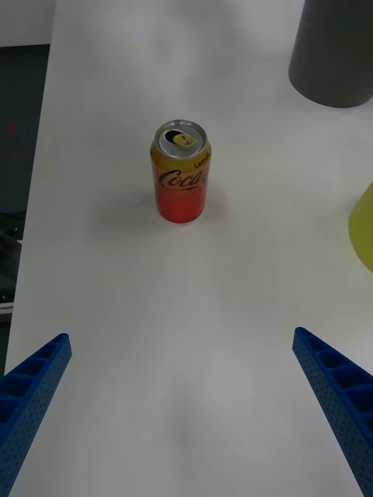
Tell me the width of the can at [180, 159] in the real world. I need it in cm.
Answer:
Around 5.9 centimetres across.
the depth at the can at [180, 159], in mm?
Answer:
Around 300 millimetres.
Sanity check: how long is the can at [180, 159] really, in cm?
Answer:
Maybe 12.7 centimetres.
